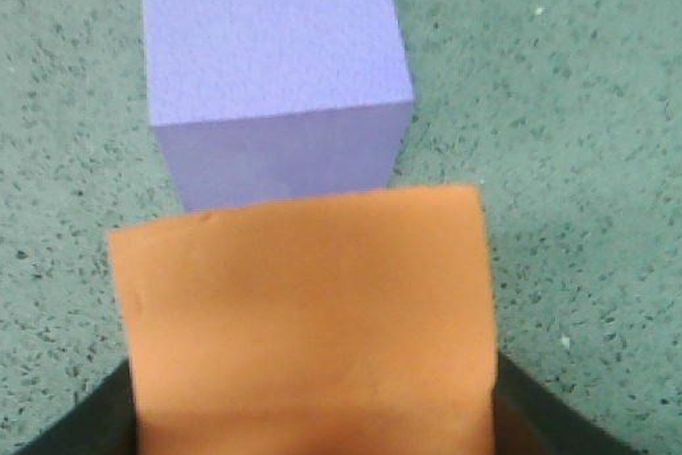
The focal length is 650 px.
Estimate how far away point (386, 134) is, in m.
0.159
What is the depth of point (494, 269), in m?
0.195
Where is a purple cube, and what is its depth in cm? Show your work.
Position in the image: (282, 89)
Opposite edges: (148, 82), (404, 62)
Apparent size = √((404 - 148)² + (82 - 62)²) = 257 px
Real size ≈ 5.8 cm
Depth = focal length · real size / apparent size = 650 · 5.8 / 257 = 14.7 cm
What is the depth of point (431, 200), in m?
0.099
